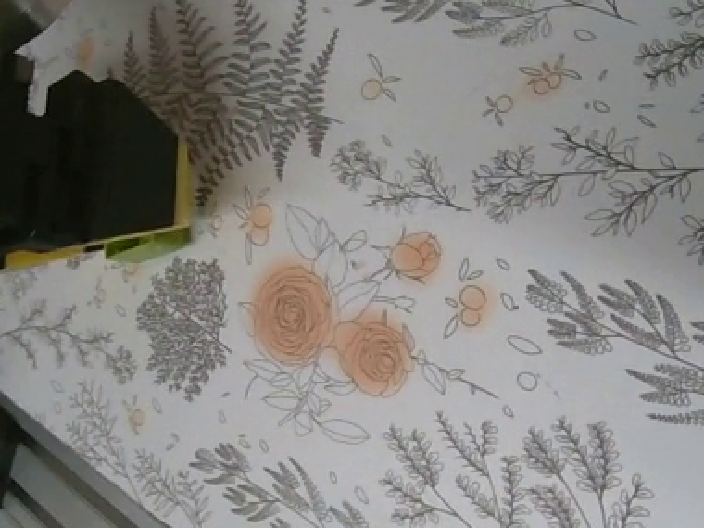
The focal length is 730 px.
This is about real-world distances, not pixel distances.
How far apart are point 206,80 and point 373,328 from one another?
139mm

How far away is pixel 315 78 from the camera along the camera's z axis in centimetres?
28.8

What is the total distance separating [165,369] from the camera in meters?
0.32

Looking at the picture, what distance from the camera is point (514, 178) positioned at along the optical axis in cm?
24.2

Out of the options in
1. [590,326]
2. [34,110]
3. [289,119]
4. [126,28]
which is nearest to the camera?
[590,326]

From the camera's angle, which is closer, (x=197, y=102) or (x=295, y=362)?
(x=295, y=362)

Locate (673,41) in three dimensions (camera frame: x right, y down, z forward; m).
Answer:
(0.091, -0.063, 0.220)

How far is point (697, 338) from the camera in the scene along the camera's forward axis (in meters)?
0.21

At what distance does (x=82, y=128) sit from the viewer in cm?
24.4

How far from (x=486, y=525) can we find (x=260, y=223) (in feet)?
0.47

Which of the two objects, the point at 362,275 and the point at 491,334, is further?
the point at 362,275

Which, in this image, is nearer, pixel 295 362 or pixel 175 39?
pixel 295 362

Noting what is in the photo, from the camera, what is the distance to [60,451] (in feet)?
1.17

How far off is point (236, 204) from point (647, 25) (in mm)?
163

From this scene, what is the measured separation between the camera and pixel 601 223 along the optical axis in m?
0.23

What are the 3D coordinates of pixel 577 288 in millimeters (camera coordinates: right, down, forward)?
(68, 8, 228)

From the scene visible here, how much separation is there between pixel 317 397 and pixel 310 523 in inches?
1.90

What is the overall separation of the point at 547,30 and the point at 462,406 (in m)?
0.12

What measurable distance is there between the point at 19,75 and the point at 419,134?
0.14 meters

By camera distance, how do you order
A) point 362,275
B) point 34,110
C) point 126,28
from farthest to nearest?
point 34,110, point 126,28, point 362,275

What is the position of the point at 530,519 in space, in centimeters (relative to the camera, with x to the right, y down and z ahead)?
(5.6, 8.0, 22.8)

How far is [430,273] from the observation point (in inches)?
10.01

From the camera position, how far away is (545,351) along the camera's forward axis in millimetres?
231
